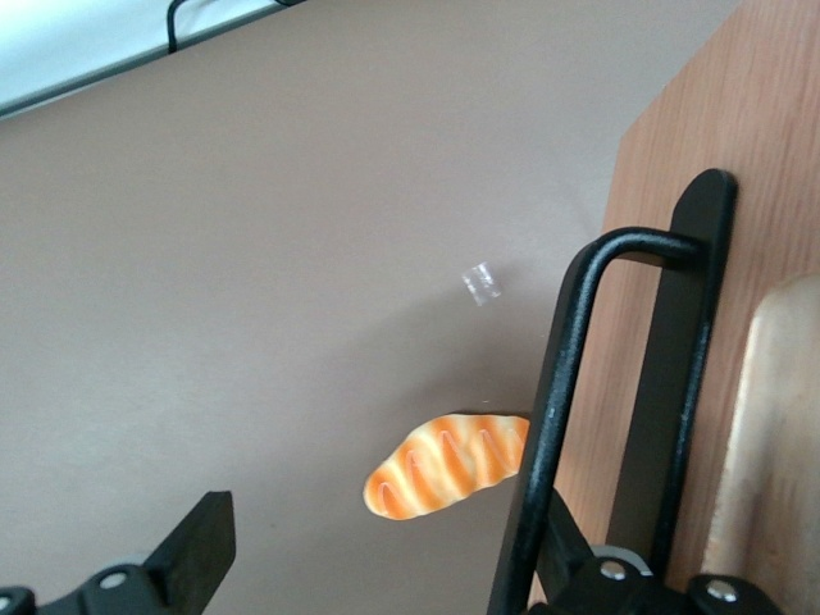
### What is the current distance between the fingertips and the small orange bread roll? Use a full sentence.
The small orange bread roll sits 22.6 centimetres from the gripper's fingertips.

